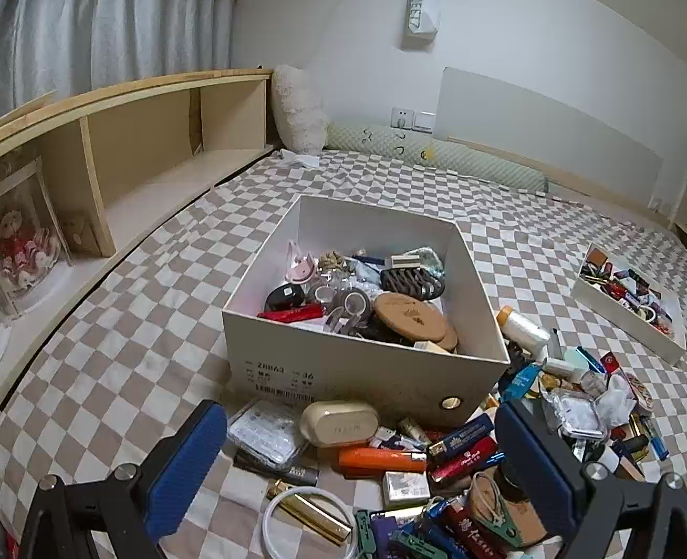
Please give distance of the point at [189, 293] from the point at [415, 158]. (in centimetres) approx 95.8 cm
how far away is the point at [415, 158] from the camera in this shot
(in centimetres) Its depth is about 111.7 cm.
How much more distant than the point at [189, 293] is the point at [547, 247], in centimetres? 25.9 cm.
Along the viewing direction, how far away is the point at [602, 334], in centimetres? Depth: 45.9 cm.
How far away does the point at [135, 268] sit from the point where this was shot, in centimetres? That's 46.9 cm.
What's the depth of the point at [240, 481] in this frame, in centimetres? I'd say 23.9 cm.
The point at [462, 85] — depth, in centimetres? It's about 104.3 cm away.
